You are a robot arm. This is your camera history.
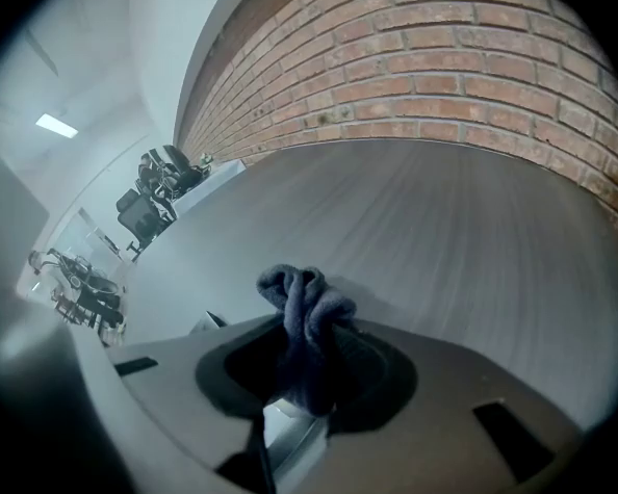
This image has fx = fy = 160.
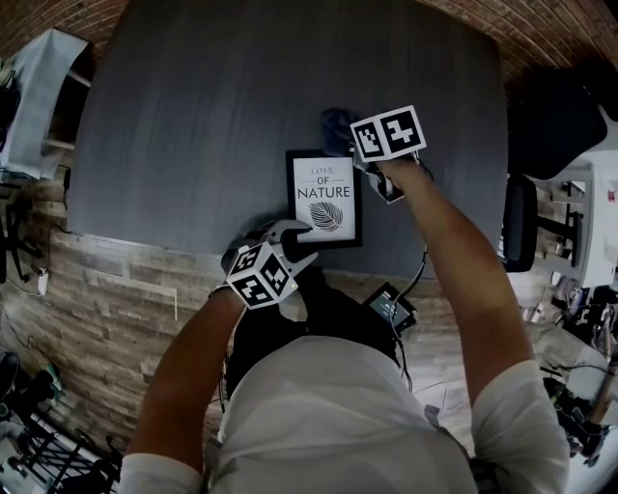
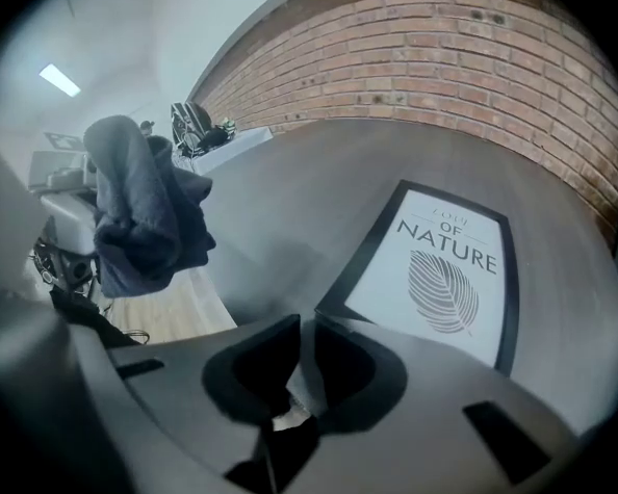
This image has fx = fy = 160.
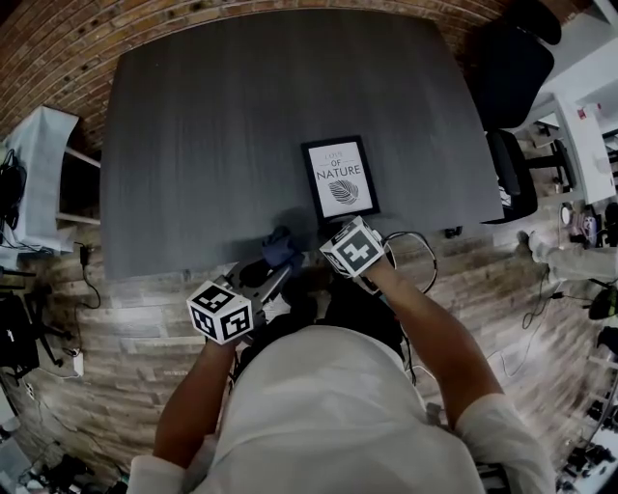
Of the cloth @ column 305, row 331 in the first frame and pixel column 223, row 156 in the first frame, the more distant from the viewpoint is pixel column 223, row 156 in the first frame.
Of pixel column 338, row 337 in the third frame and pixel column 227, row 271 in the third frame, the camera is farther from pixel column 227, row 271 in the third frame.
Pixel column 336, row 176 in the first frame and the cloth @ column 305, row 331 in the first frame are 289 mm apart.
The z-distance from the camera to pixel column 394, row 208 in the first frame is 192 mm.
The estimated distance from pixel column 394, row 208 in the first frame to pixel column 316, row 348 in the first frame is 189 mm.
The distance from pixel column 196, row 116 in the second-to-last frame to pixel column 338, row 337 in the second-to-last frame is 1396 mm.
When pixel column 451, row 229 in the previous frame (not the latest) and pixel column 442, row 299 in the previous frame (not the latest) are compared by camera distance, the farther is pixel column 451, row 229 in the previous frame (not the latest).
